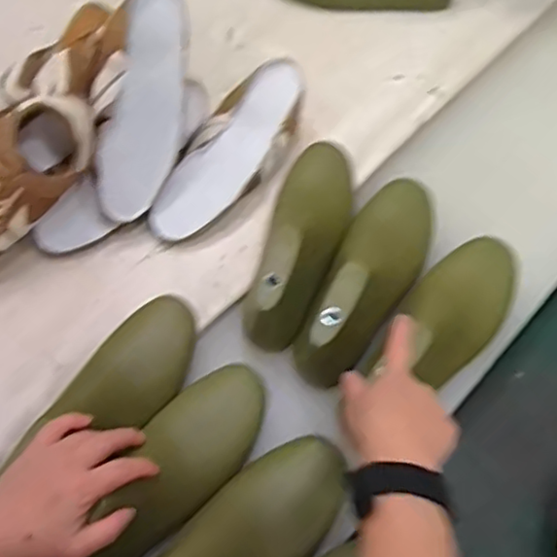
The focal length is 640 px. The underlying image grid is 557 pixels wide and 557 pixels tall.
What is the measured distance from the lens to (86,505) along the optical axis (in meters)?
0.474

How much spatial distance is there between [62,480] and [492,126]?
26.28 inches

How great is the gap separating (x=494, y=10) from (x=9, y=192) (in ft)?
2.433

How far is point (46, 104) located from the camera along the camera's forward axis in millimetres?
627

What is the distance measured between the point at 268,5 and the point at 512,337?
0.607 m

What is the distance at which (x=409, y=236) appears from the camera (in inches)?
28.29

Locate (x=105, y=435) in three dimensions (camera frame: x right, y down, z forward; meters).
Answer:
(-0.139, 0.126, 0.516)

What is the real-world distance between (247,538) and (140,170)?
15.36 inches

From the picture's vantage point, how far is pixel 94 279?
27.22 inches

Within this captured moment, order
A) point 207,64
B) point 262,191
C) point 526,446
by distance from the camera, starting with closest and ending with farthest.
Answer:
point 526,446
point 262,191
point 207,64

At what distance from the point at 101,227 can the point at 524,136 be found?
54.7cm

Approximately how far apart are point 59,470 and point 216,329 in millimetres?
240

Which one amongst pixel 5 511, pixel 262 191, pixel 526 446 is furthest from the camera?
pixel 262 191

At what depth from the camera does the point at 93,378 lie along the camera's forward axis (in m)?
0.572

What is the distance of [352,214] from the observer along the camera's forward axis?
72.6cm

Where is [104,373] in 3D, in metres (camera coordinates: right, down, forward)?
(-0.158, 0.086, 0.579)

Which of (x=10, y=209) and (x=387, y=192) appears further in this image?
(x=387, y=192)

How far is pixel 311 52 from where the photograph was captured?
90.3 cm

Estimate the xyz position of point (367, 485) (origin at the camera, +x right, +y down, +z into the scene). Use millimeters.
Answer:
(56, 130, 419)

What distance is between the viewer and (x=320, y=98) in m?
0.840

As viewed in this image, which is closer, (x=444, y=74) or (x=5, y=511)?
(x=5, y=511)

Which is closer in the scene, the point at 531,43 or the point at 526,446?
the point at 526,446

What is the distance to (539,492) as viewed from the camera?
0.665 meters
